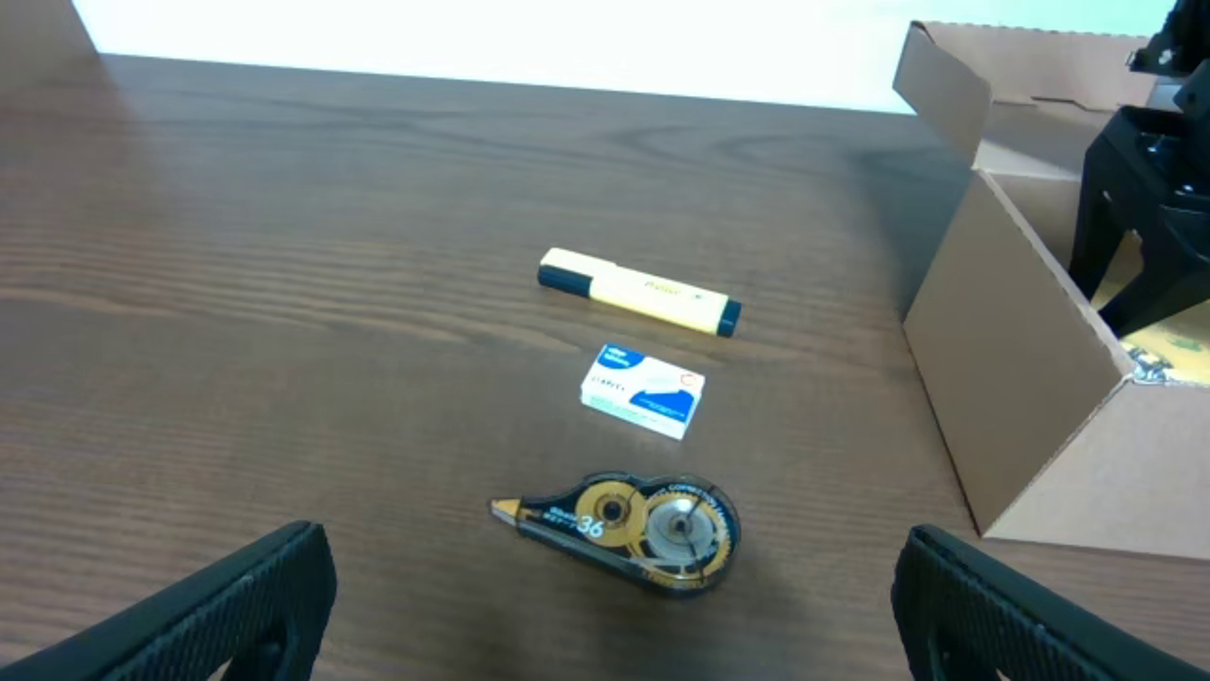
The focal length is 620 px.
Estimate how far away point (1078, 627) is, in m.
0.063
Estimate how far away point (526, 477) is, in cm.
26.8
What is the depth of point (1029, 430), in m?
0.233
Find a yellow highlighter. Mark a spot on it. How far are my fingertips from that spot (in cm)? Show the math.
Where the fingertips would meet: pixel (603, 559), depth ≈ 9.5 cm
Yellow highlighter: pixel (573, 273), depth ≈ 35.0 cm
Forward = object depth - fingertip depth = 35.0 - 9.5 = 25.5 cm
Right of the fingertips ≈ -2.0 cm
Down from the fingertips ≈ -7.3 cm
Distance = sqrt(forward^2 + right^2 + down^2) = sqrt(25.5^2 + (-2.0)^2 + (-7.3)^2) = 26.6 cm
